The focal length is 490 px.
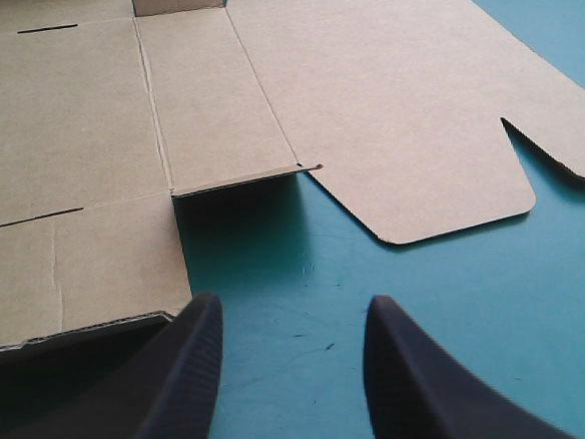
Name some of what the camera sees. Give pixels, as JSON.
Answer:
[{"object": "box", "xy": [119, 132]}]

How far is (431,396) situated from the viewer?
0.08m

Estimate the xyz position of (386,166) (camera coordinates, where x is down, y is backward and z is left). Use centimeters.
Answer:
(-2.9, -27.3, -5.2)

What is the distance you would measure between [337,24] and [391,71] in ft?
0.22

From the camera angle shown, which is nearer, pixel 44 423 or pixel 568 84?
pixel 44 423

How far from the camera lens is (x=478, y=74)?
1.097 feet

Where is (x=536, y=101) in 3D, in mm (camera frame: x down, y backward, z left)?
(-76, -318, -156)

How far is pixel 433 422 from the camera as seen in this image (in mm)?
73

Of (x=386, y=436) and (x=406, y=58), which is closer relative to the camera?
(x=386, y=436)

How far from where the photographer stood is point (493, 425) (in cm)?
7.0

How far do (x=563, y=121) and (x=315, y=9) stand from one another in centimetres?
19.5

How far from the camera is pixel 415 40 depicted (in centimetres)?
35.9

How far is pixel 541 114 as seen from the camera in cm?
30.9

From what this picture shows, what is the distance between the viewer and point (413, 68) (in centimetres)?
33.6

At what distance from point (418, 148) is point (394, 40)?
0.12 metres

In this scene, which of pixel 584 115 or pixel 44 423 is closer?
pixel 44 423

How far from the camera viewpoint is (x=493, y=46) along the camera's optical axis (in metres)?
0.36
